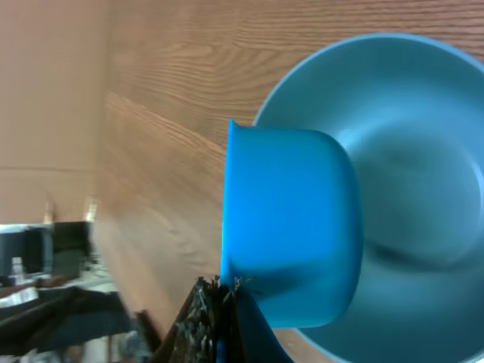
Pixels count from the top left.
Q1. How long is it, the blue scoop (millimeters)?
A1. 72 mm.

Q2. How far does the camera sit from the blue scoop (millimeters)?
A2. 109 mm.

